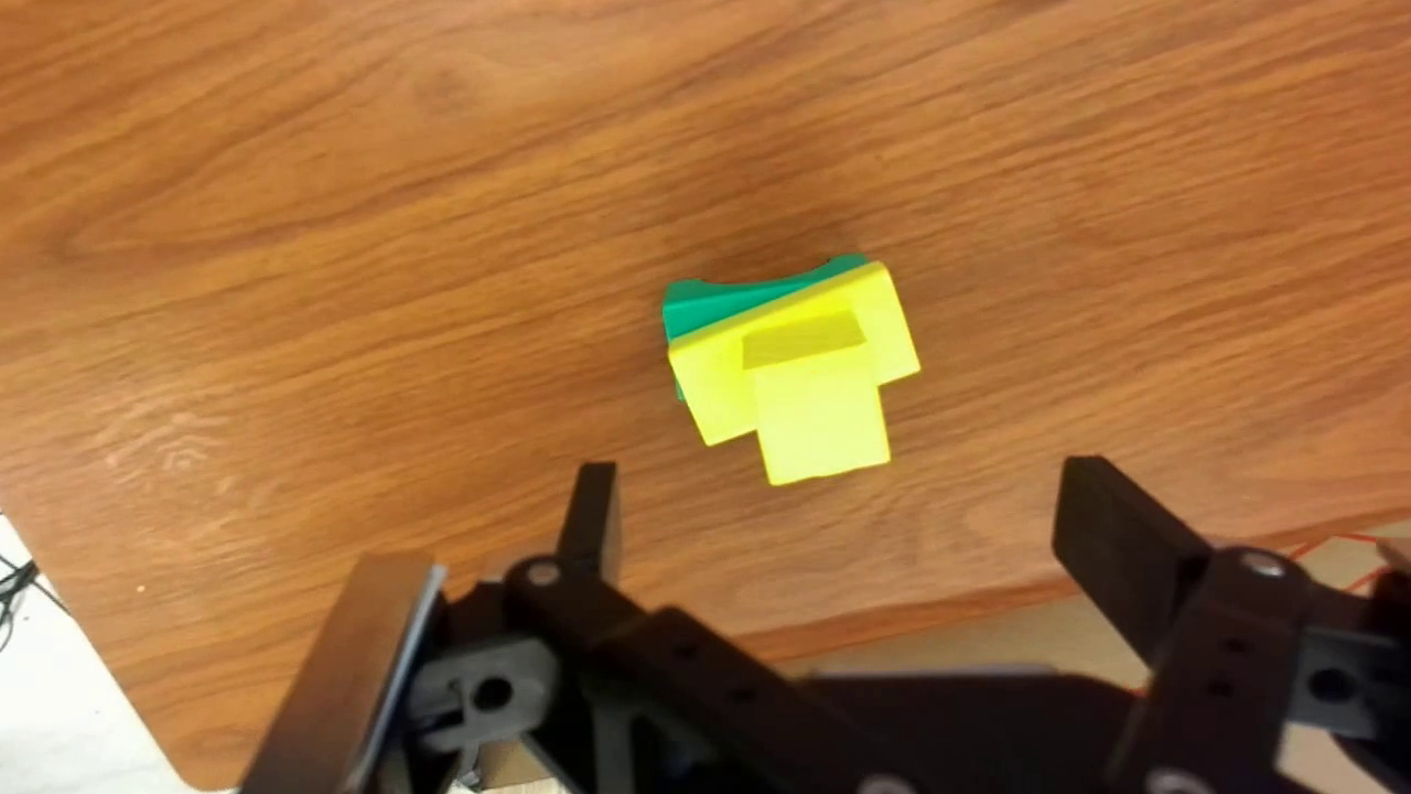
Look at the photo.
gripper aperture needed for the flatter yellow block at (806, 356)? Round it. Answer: Around 3 cm across.
